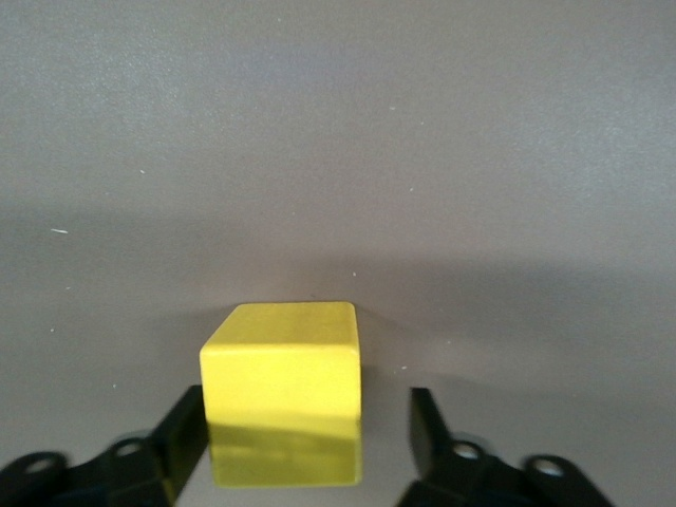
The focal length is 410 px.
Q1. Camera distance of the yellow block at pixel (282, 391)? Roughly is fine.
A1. 12 cm

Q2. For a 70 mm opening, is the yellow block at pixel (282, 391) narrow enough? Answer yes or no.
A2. yes

